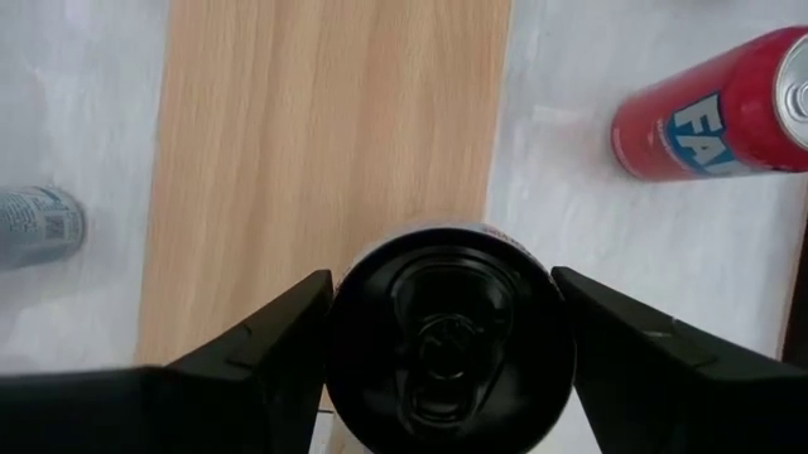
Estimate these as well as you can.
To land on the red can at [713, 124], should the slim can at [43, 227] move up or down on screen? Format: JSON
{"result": "up"}
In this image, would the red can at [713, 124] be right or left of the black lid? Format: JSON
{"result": "right"}
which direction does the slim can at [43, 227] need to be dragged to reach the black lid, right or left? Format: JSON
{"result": "right"}
